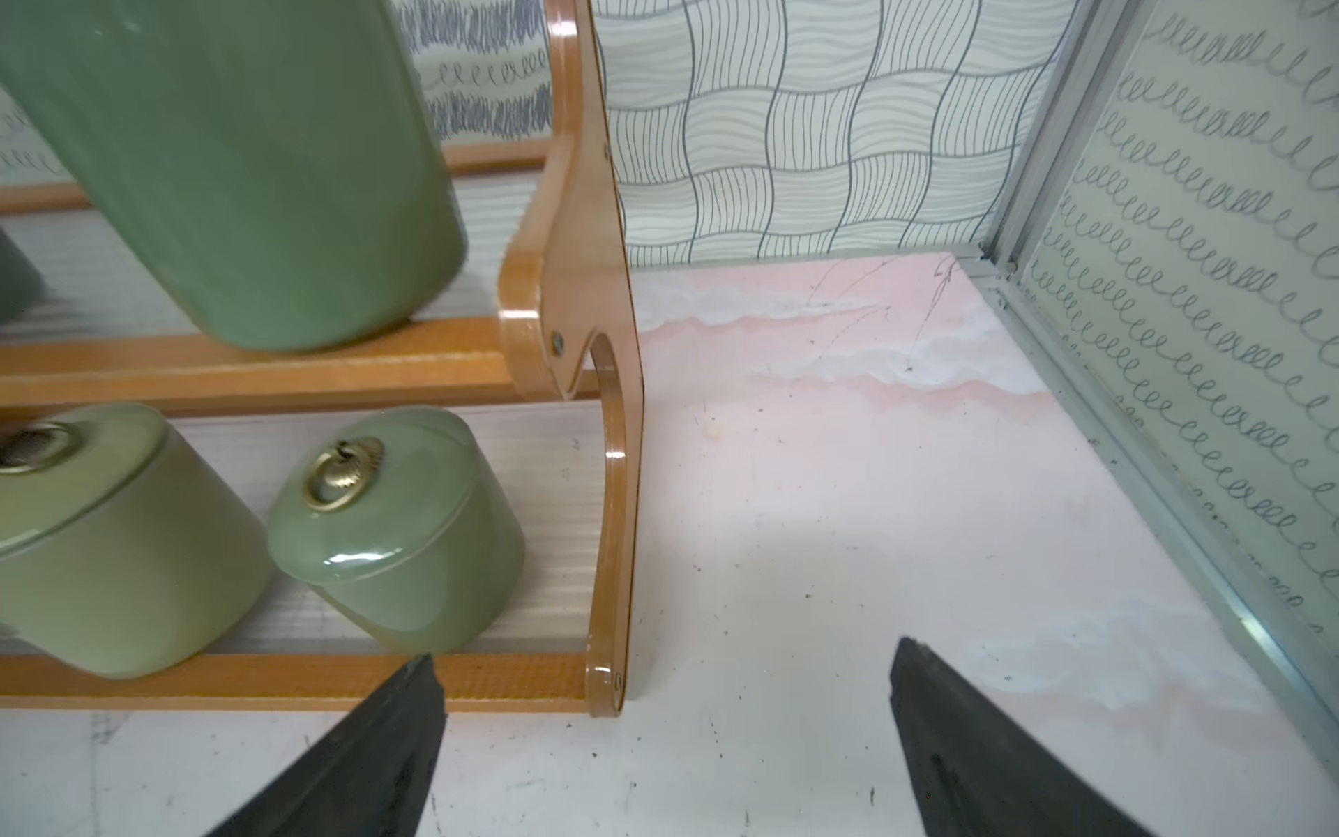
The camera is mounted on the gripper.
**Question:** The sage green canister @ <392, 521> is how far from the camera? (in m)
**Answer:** 0.157

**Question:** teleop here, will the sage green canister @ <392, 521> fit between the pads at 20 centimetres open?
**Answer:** Yes

